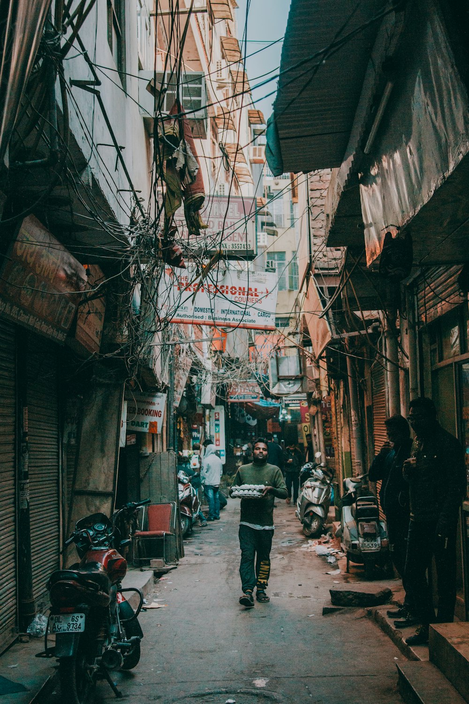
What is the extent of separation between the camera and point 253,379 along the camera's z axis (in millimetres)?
26438

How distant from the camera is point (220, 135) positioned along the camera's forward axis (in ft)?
92.6

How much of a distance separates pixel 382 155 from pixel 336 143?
137 cm

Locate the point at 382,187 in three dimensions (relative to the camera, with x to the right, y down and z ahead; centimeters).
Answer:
(118, -131, 495)

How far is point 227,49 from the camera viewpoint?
29969mm

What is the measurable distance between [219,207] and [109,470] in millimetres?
6957

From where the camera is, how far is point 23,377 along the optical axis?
6734 millimetres

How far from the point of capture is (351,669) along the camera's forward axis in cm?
516

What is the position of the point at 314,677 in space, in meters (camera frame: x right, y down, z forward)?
(0.65, 2.61, 4.98)

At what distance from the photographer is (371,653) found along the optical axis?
18.2 feet

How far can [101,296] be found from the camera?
780 centimetres

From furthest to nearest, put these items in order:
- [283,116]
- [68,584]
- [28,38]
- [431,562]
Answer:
[431,562]
[283,116]
[68,584]
[28,38]

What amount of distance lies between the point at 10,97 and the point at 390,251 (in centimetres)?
285

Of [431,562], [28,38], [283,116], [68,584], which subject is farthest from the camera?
[431,562]

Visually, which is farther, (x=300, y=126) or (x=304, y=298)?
(x=304, y=298)

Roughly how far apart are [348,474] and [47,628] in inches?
416

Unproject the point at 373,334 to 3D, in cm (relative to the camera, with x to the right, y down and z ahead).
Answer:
(236, -29, 1055)

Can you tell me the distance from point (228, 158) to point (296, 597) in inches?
220

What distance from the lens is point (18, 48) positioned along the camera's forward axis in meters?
3.59

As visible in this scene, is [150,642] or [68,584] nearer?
[68,584]

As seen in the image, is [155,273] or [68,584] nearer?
[68,584]

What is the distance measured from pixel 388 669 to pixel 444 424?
2.56 meters

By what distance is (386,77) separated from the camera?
4320 mm
